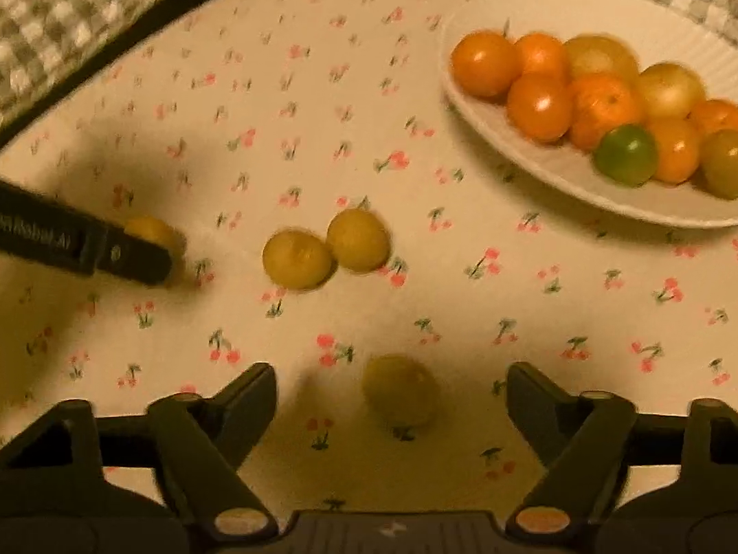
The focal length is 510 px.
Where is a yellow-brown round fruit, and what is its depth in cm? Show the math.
Position in the image: (359, 240)
Edge pixels: (342, 210), (374, 270)
Span in pixels = sqrt((374 - 342)^2 + (270 - 210)^2) = 68 px
Physical span ≈ 2.8 cm
Depth = focal length * physical span / span in pixels = 510 * 2.8 / 68 = 21.0 cm
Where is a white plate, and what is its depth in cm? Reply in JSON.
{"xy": [565, 11], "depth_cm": 29.2}
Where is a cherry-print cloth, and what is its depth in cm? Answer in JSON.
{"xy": [293, 101], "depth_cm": 28.9}
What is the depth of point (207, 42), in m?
0.336
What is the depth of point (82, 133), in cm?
28.4
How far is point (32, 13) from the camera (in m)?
0.292
